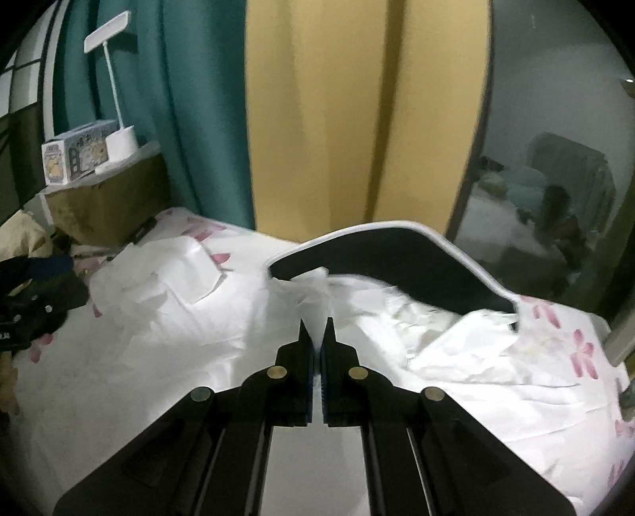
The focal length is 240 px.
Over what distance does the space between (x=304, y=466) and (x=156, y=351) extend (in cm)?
19.5

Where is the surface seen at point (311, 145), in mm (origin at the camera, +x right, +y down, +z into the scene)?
(-4, -141, 268)

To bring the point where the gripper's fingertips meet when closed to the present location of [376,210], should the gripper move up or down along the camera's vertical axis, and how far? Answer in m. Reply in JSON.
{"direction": "up", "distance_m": 0.105}

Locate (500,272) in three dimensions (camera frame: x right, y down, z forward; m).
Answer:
(0.439, 0.022, 0.458)

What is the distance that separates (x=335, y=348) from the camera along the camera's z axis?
9.8 centimetres

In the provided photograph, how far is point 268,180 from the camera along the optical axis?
1.107 ft

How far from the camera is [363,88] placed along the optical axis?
0.683ft

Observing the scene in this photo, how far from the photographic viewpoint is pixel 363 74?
0.197 metres

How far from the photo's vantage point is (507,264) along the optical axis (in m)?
0.461

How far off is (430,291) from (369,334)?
95 mm

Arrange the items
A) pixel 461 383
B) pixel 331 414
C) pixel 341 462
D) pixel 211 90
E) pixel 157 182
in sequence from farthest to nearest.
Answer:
pixel 157 182
pixel 211 90
pixel 461 383
pixel 341 462
pixel 331 414

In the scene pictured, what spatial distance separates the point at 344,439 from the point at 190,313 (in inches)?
8.74

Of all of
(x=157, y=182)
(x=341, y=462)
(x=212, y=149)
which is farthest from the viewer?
(x=157, y=182)

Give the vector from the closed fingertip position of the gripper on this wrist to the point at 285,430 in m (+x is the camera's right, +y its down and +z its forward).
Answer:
(-0.026, 0.105, 0.041)

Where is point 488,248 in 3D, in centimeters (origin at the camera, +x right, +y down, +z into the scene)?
(40.4, -3.5, 46.4)

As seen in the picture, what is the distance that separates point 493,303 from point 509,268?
37.8 cm

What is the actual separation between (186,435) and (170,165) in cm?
48.2

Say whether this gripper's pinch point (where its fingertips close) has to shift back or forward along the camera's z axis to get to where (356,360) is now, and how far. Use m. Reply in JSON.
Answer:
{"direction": "back", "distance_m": 0.039}

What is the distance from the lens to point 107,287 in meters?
0.278

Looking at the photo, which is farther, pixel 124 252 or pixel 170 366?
pixel 124 252

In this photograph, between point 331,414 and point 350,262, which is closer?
point 331,414

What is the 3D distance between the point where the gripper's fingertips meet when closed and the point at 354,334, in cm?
8.8

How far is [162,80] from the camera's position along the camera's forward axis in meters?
0.253

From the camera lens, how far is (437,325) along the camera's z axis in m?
0.224

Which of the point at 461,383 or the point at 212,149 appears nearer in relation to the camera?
the point at 461,383

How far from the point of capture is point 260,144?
298mm

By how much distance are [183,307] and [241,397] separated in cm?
25.4
